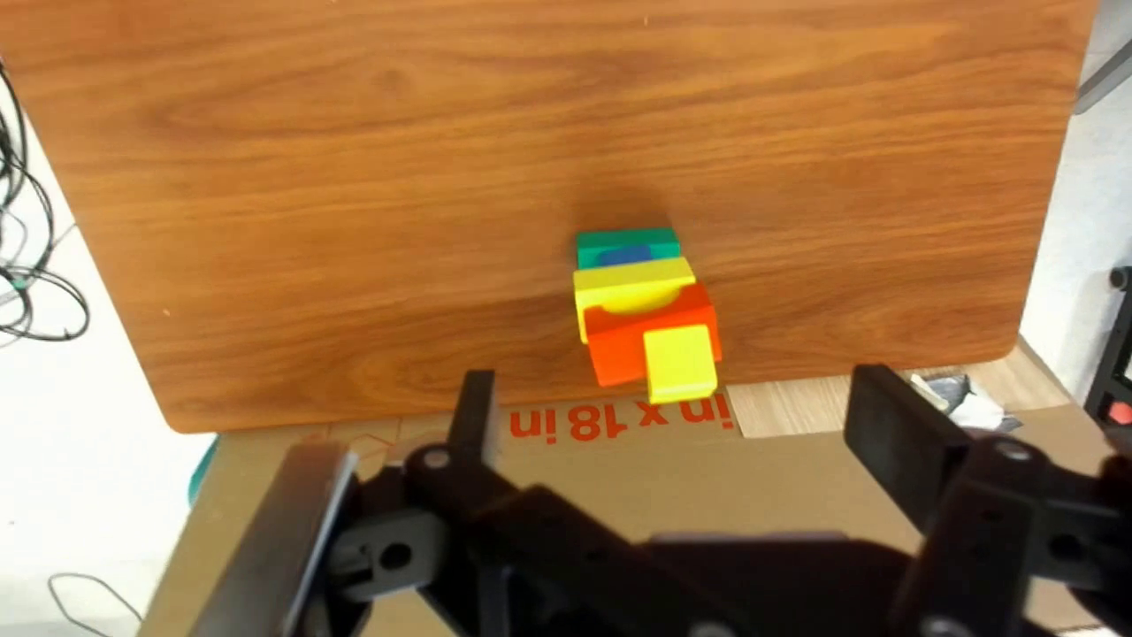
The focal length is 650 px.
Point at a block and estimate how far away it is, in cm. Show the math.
Location: (677, 346)
Endpoints: (674, 327), (684, 400)
Size in the image = √((684 − 674)² + (400 − 327)²) = 74 px
Physical size ≈ 3.5 cm
Distance = focal length × physical size / size in the image = 650 × 3.5 / 74 = 30.7 cm
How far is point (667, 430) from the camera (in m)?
0.453
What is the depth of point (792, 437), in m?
0.435
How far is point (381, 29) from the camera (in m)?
0.352
